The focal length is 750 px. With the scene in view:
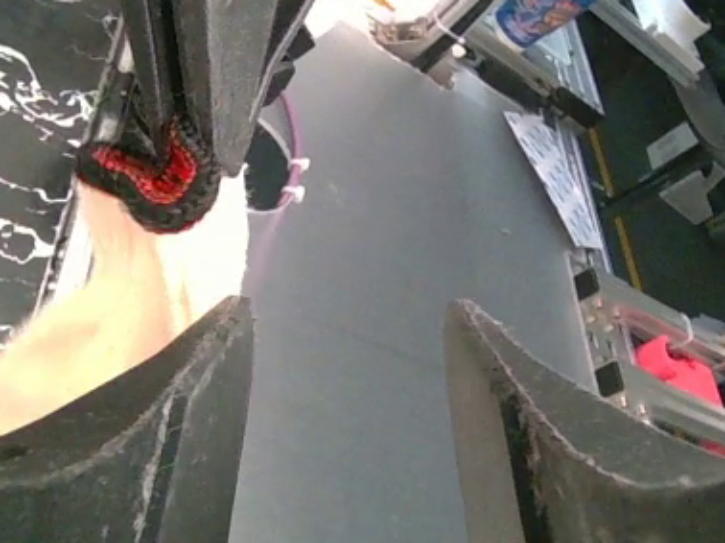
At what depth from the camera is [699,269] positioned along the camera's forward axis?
310.8 cm

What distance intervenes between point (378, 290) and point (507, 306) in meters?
0.162

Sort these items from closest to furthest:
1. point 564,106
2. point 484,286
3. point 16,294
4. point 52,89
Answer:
1. point 16,294
2. point 52,89
3. point 484,286
4. point 564,106

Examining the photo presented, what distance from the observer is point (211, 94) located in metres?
0.149

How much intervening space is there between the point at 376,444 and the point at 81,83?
31.6 centimetres

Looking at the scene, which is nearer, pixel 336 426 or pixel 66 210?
pixel 66 210

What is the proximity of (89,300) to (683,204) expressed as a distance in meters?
3.539

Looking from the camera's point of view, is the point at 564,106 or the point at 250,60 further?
the point at 564,106

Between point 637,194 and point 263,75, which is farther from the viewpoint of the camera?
point 637,194

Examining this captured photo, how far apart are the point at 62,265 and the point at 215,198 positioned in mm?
316

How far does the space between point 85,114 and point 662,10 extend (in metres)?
1.123

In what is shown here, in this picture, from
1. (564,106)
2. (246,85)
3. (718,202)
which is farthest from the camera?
(718,202)

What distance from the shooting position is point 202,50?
0.476ft

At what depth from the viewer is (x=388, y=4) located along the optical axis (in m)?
0.785

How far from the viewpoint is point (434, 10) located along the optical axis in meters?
0.781

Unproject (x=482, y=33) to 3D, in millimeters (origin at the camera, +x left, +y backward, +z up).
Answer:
(-143, -880, 283)

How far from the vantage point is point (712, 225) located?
11.189 ft

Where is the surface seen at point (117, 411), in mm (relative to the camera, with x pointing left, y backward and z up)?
(32, -100, -18)

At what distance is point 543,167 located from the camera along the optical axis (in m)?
0.868

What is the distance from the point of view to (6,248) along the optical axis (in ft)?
1.349

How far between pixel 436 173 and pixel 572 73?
0.392 metres

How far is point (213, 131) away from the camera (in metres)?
0.152

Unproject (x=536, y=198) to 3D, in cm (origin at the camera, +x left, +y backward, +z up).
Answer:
(-19.3, -83.6, 8.2)
